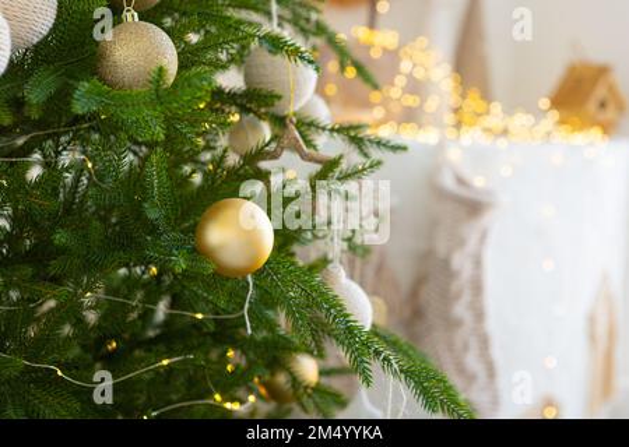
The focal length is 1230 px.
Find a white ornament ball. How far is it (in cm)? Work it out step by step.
Location: (280, 78)
Edges: (246, 60), (311, 97)
Span in pixels = √((311 - 246)² + (97 - 60)²) = 75 px
Actual span ≈ 7.2 cm
Depth = focal length · actual span / span in pixels = 1230 · 7.2 / 75 = 118.1 cm
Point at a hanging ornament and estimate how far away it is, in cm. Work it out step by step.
Location: (136, 55)
Edges: (98, 64), (174, 44)
Span in pixels = √((174 - 98)² + (64 - 44)²) = 79 px
Actual span ≈ 6.5 cm
Depth = focal length · actual span / span in pixels = 1230 · 6.5 / 79 = 101.2 cm
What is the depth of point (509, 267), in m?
2.237
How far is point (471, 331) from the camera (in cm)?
215.5
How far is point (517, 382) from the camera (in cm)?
221.6
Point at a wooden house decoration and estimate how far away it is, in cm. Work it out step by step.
Location: (589, 98)
Edges: (562, 80), (619, 119)
Span in pixels = √((619 - 562)² + (119 - 80)²) = 69 px
Actual span ≈ 17.0 cm
Depth = focal length · actual span / span in pixels = 1230 · 17.0 / 69 = 303.0 cm
